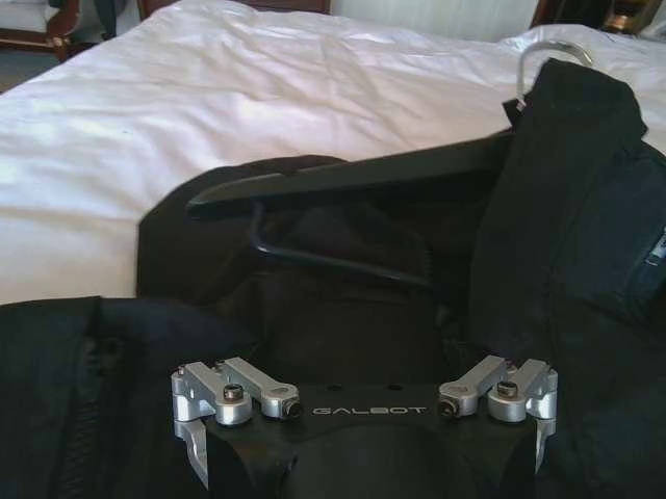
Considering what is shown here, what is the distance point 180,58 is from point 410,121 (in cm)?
42.7

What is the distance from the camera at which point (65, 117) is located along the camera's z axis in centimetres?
43.1

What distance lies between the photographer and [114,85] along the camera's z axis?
524 millimetres

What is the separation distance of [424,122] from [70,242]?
442 mm

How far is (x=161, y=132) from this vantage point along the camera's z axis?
16.98 inches

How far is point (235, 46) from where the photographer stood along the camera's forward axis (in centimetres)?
84.7

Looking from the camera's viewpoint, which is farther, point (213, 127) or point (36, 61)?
point (36, 61)

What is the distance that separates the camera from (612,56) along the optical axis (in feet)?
3.250

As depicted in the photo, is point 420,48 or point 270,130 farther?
point 420,48

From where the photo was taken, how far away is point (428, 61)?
0.897m

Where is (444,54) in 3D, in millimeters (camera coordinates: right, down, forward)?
(266, -484, 985)

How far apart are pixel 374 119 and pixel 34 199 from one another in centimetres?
37.5

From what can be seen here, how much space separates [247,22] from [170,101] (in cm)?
77.5

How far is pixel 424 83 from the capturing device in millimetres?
736

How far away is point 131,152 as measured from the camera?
1.292ft

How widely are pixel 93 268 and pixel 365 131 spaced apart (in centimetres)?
32.9

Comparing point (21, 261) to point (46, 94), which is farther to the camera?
point (46, 94)

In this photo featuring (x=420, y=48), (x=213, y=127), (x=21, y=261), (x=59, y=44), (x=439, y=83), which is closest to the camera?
(x=21, y=261)

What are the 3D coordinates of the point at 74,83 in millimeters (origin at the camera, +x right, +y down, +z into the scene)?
(-334, -221, 523)

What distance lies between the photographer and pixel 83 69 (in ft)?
1.944

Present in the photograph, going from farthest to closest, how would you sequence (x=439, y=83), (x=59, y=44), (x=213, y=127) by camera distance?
(x=59, y=44) → (x=439, y=83) → (x=213, y=127)

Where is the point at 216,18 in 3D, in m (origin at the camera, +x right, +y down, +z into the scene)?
(-0.313, -0.630, 1.082)

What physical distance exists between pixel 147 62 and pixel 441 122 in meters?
0.469
